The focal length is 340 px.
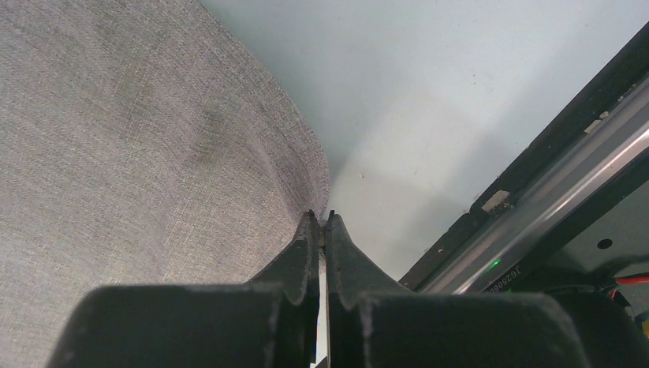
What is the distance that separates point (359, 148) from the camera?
15.3 cm

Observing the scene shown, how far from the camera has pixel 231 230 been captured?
0.588 feet

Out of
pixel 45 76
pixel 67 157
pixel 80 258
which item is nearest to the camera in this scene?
pixel 45 76

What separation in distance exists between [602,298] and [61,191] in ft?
0.915

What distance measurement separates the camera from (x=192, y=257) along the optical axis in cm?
19.3

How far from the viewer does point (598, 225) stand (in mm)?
156

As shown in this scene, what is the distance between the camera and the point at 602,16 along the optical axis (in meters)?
0.119

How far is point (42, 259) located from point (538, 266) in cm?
28.7

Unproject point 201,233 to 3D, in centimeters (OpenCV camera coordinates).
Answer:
(-6.6, 2.6, 18.2)

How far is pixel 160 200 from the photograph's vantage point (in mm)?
175

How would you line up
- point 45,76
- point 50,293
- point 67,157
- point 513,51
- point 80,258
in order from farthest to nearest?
point 50,293 > point 80,258 > point 67,157 > point 45,76 > point 513,51

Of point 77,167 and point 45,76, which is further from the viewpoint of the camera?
point 77,167

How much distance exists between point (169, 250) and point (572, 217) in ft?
0.689

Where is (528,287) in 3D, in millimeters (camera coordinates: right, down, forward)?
(105, 53, 172)

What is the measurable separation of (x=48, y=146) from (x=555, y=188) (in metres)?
0.249

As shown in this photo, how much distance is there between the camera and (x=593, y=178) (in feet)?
0.492

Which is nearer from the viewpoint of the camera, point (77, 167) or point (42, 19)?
point (42, 19)

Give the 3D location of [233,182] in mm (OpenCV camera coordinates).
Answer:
(-44, -1, 165)

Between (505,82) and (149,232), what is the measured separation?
190 millimetres

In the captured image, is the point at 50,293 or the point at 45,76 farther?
the point at 50,293

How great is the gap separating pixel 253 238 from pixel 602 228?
170 mm

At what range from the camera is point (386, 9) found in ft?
0.405

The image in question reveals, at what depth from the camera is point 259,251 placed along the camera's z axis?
0.606 ft
